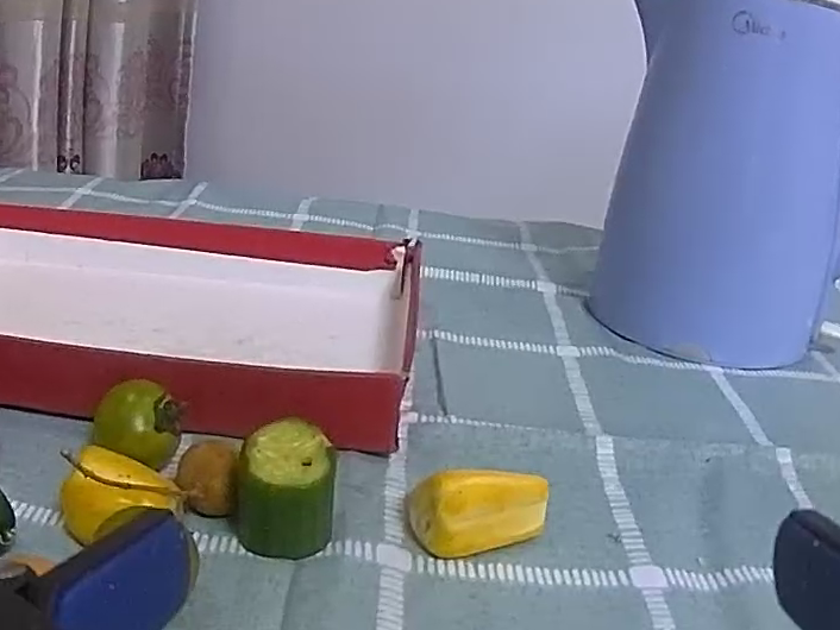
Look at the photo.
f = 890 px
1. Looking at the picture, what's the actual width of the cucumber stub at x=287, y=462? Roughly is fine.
3 centimeters
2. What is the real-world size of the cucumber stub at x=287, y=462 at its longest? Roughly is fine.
5 centimeters
